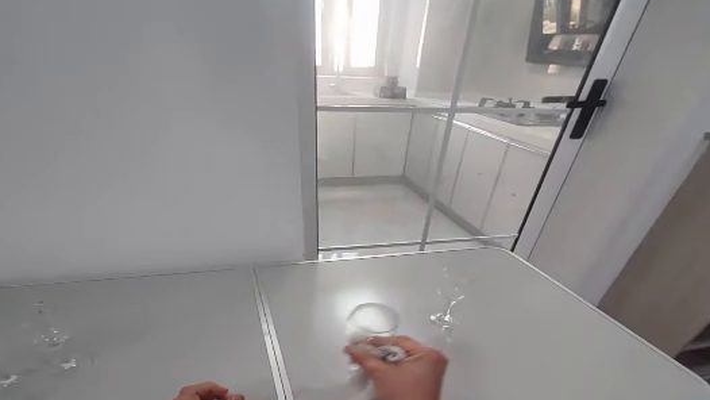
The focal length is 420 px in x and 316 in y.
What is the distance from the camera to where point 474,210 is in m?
2.48

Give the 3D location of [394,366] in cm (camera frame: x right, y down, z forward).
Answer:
(4.1, 22.5, 39.3)

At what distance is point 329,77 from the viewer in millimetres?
3497

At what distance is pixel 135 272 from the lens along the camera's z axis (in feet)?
2.33

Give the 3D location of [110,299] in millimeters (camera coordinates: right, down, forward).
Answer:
(-425, 222, 690)

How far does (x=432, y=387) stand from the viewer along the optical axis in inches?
14.89

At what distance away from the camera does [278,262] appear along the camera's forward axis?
827mm

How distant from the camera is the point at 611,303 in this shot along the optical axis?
1284 mm

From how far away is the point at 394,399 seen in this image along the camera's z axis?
368 mm

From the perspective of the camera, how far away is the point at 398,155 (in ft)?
10.65

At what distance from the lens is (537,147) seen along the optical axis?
2130 mm
